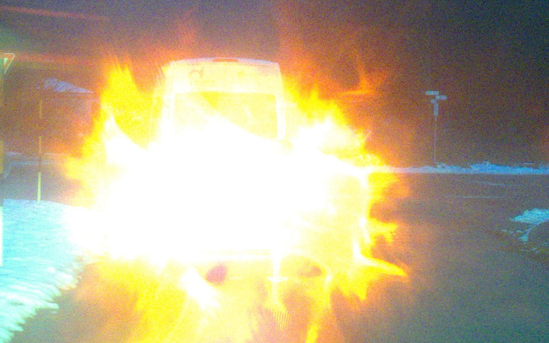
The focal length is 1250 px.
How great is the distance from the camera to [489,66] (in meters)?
58.0

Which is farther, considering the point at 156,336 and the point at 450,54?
the point at 450,54

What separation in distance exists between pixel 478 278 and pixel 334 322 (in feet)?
11.5

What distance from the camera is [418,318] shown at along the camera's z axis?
1100cm

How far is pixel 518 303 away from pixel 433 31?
47703 mm

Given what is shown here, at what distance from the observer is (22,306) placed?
10.4 meters

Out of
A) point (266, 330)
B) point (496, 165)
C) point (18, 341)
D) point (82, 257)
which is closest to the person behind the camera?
point (18, 341)

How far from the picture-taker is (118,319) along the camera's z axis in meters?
10.7

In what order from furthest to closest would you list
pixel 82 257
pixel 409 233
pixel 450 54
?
pixel 450 54
pixel 409 233
pixel 82 257

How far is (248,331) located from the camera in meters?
10.8

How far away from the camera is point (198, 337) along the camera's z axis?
10682 millimetres

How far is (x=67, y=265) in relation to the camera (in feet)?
43.7

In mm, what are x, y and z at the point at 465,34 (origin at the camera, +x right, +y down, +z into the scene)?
(8715, -6235, 57379)

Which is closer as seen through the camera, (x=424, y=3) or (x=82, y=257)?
(x=82, y=257)

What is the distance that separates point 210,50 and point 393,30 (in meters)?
39.7

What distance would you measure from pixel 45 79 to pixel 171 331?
44.7 ft

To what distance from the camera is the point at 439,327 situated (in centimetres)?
1027

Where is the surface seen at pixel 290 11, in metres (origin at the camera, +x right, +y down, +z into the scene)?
(0.80, -7.83, 61.77)

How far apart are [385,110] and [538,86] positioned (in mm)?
7532

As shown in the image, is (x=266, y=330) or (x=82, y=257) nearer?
(x=266, y=330)

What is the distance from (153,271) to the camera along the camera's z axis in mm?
11073

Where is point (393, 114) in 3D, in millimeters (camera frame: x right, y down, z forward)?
(5753, -2760, 60690)

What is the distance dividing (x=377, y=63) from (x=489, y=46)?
5771 millimetres
